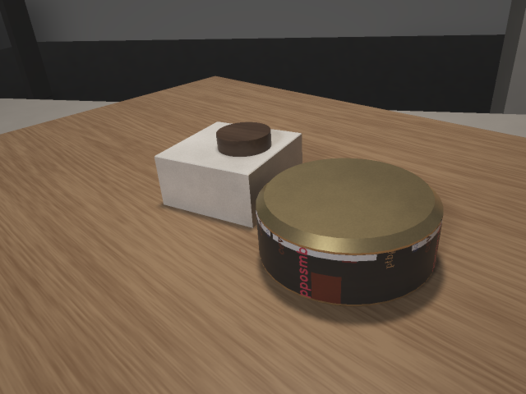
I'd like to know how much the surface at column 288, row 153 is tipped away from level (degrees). 90
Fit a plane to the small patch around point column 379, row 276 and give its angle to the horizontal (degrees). 90
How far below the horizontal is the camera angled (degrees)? 29
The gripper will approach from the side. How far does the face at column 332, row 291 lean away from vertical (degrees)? 0
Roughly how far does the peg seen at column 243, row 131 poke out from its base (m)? 0.010
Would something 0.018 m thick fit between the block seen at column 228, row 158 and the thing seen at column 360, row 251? No.
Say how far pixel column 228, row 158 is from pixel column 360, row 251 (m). 0.109
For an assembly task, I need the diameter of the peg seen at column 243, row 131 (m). 0.033
